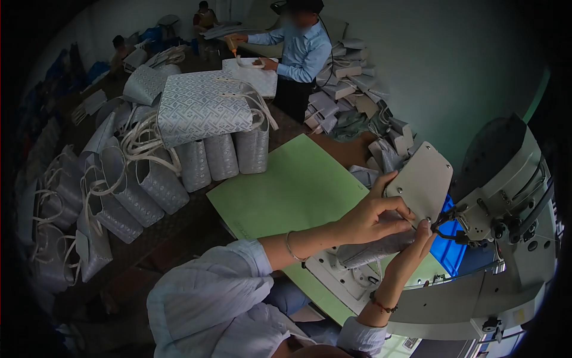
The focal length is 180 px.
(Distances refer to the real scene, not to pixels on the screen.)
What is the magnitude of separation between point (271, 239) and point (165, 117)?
395 mm

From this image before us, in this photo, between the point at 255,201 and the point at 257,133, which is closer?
the point at 257,133

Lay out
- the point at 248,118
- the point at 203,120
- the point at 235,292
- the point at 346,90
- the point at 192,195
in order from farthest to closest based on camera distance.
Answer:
the point at 346,90 > the point at 192,195 > the point at 248,118 > the point at 203,120 > the point at 235,292

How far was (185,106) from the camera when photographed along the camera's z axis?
39.9cm

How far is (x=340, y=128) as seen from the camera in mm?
2093

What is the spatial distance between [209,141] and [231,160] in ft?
0.420

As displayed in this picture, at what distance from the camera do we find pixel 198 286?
0.155m

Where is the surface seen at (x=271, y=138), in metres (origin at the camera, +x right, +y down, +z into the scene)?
(-0.094, -0.199, 0.910)

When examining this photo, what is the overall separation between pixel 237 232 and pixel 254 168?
268 millimetres

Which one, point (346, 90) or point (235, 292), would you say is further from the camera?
point (346, 90)

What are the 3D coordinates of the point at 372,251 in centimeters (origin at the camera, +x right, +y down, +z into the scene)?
(16.9, 15.0, 33.1)

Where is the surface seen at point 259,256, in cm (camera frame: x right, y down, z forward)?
(-6.0, 14.9, 32.5)

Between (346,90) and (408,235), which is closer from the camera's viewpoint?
(408,235)

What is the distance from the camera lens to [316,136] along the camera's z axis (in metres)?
2.116

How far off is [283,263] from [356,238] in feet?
0.529

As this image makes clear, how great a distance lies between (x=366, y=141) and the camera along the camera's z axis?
77.66 inches

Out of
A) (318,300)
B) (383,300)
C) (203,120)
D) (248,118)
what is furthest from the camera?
(318,300)

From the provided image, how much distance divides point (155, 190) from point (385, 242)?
2.041 ft

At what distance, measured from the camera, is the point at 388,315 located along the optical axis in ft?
0.753

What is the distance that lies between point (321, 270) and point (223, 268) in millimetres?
480

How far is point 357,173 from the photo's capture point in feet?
5.624

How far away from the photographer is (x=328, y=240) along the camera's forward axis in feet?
0.937

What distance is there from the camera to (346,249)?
0.406 meters
